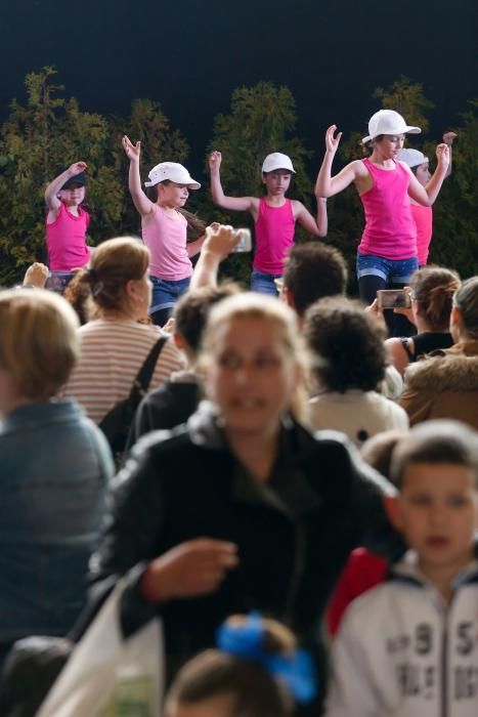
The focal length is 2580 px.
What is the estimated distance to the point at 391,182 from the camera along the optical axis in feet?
46.5

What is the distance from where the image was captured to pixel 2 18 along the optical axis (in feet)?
65.5

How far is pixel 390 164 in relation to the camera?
561 inches

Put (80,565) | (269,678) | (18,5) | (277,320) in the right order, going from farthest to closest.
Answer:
(18,5)
(80,565)
(277,320)
(269,678)

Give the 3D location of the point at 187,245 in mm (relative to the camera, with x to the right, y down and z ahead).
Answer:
(-304, -673, 15370)

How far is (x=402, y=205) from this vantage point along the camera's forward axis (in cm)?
1431

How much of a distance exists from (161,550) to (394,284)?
1082 cm

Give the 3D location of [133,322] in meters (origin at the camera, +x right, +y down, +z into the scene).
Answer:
(-0.27, -0.09, 6.54)

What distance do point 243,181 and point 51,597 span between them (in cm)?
1467

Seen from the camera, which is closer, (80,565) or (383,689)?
(383,689)

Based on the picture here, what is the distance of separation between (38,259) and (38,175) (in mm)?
782

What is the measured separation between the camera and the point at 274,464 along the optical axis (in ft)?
11.8

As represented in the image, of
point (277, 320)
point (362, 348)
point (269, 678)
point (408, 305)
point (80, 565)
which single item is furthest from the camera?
point (408, 305)

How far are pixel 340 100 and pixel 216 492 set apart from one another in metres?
17.3

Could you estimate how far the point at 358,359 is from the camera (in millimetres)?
5564

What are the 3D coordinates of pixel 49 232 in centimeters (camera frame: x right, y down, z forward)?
(-122, -81, 1660)

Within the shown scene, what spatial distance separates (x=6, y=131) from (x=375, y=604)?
15.7 metres

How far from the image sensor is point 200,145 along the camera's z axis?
2057 cm

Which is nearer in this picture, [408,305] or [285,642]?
[285,642]

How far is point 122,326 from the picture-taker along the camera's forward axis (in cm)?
641

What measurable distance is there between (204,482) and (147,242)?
448 inches

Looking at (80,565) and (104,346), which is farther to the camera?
(104,346)

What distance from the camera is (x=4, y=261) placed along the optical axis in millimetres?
19336
